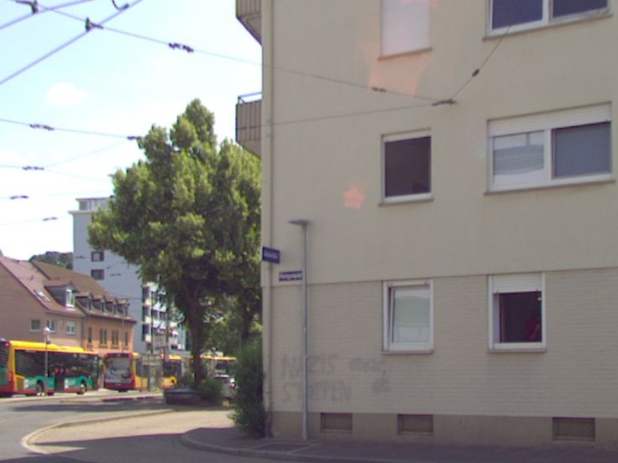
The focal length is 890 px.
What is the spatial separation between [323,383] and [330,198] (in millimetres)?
3841

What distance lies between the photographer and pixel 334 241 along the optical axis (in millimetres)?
18923

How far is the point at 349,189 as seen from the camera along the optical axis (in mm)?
18933

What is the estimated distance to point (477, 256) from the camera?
57.0 feet

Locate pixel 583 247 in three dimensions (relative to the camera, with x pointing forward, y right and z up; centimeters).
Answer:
(1644, 505, -30)

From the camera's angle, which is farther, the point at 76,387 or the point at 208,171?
the point at 76,387

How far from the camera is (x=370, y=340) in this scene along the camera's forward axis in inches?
718

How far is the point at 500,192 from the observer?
17518 millimetres

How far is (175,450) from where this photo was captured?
20398 mm

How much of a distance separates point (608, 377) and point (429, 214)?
183 inches

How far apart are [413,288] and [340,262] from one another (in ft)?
5.60

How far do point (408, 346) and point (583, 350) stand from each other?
11.7 ft

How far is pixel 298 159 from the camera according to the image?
64.5 feet

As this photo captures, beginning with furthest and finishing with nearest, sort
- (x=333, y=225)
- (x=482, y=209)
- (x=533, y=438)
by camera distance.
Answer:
(x=333, y=225)
(x=482, y=209)
(x=533, y=438)

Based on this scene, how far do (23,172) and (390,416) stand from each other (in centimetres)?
903

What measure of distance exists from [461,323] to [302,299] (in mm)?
3461

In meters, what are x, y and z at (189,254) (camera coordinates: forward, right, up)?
(38.49, -5.13, -0.98)

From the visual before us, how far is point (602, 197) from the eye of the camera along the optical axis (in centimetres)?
1640

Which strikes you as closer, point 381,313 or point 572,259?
point 572,259

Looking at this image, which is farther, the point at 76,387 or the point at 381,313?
the point at 76,387

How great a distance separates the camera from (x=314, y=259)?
19090mm

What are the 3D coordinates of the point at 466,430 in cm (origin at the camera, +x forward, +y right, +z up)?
(1701, 307, -377)

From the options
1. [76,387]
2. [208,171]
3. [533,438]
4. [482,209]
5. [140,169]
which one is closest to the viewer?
[533,438]
